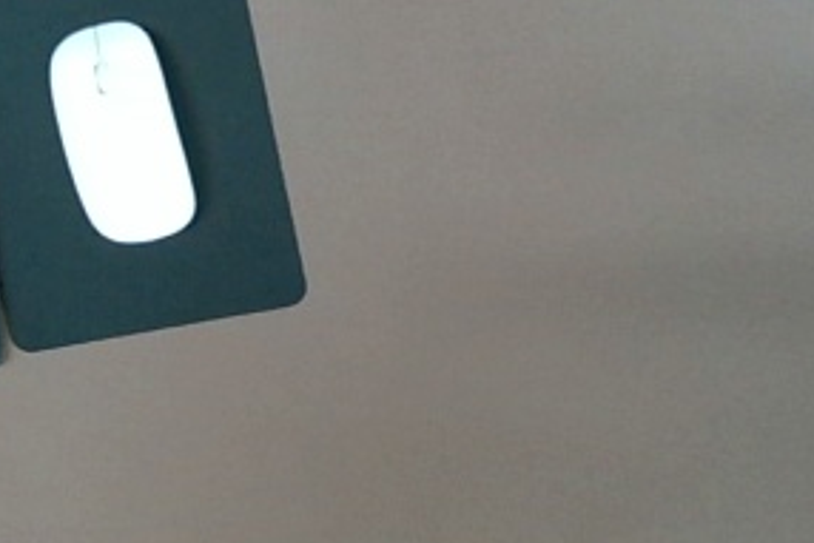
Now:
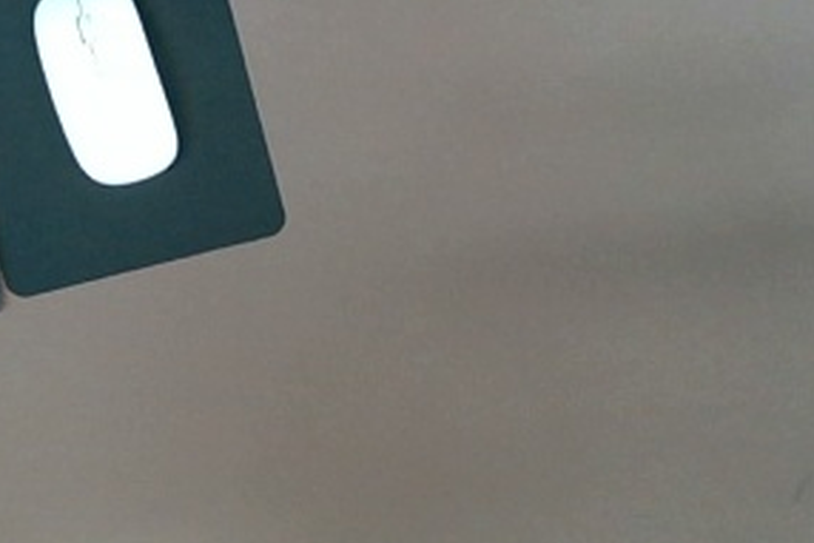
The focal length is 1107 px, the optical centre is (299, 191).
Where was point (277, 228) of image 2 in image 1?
[298, 298]
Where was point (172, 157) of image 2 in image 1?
[189, 218]
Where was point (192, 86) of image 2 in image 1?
[213, 144]
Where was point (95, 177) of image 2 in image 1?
[107, 234]
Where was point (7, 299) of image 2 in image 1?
[11, 354]
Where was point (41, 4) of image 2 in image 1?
[59, 49]
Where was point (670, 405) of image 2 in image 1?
[715, 516]
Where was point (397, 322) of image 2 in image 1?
[420, 406]
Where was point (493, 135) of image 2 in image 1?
[536, 213]
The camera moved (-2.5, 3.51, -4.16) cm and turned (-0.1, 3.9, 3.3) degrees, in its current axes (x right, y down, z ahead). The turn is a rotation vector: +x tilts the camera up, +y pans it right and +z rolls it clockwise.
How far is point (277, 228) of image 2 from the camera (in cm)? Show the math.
Match in image 1: (298, 298)
Lens distortion: small
Without the rotation = (298, 298) rotated by (0.1, -3.9, -3.3) degrees = (229, 298)
Disparity in y = 298 − 228 = 70 px
Pixels from centre = 298 − 191 = 107 px
Depth = (focal length × move down − pixels from centre × move ahead) ÷ disparity = (1107 × 3.51 − 107 × (-4.16)) ÷ 70 = (3885.57 − (-445.12)) ÷ 70 = 4330.69 ÷ 70 = 61.9 cm
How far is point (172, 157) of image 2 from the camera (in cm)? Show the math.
Match in image 1: (189, 218)
Lens distortion: small
Without the rotation = (189, 218) rotated by (0.1, -3.9, -3.3) degrees = (114, 225)
Disparity in y = 225 − 157 = 68 px
Pixels from centre = 225 − 191 = 34 px
Depth = (focal length × move down − pixels from centre × move ahead) ÷ disparity = (1107 × 3.51 − 34 × (-4.16)) ÷ 68 = (3885.57 − (-141.44)) ÷ 68 = 4027.01 ÷ 68 = 59.2 cm
